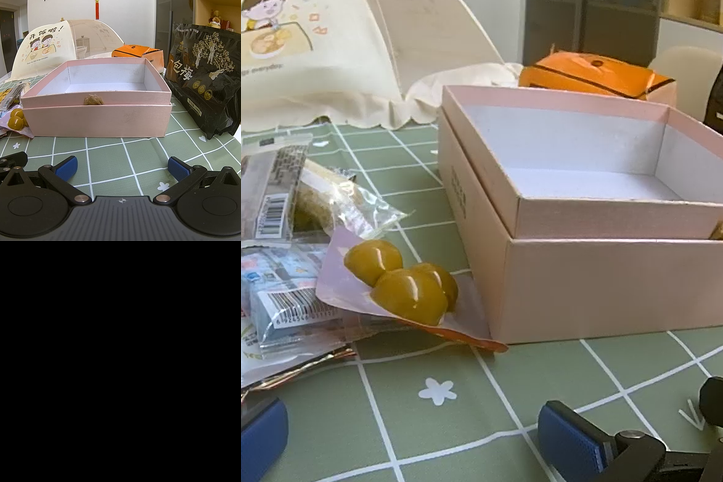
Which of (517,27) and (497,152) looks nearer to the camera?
(497,152)

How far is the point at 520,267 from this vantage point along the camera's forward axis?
0.570 feet

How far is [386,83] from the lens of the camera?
0.46 meters

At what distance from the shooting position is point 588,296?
18.8cm

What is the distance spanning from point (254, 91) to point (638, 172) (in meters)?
0.39

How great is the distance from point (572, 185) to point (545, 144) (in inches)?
1.52

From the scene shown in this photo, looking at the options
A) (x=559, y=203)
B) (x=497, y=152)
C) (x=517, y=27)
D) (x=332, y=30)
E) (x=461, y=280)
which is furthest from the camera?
(x=517, y=27)

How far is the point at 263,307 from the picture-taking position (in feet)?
0.50

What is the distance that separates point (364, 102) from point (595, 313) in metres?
0.36

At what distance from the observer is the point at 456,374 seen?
0.574 feet

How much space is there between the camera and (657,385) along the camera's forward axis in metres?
0.18

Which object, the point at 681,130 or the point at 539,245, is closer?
the point at 539,245

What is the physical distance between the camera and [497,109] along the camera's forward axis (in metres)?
0.34

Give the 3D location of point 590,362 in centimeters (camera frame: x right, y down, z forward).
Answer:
(4.7, 5.0, 18.9)

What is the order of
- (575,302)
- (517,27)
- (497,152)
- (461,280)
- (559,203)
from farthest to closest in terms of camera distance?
(517,27)
(497,152)
(461,280)
(575,302)
(559,203)

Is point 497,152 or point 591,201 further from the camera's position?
point 497,152

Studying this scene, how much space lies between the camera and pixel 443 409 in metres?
0.16

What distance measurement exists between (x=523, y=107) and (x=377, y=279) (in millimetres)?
212

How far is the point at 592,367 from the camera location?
0.19 meters

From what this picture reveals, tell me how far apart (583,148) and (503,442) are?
27.1 centimetres

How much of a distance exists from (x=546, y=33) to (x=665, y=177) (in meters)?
1.70

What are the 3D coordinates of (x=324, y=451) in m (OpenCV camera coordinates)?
(-0.052, 0.070, 0.136)

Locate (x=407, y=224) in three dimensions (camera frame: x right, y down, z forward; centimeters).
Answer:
(-4.4, -1.0, 27.5)
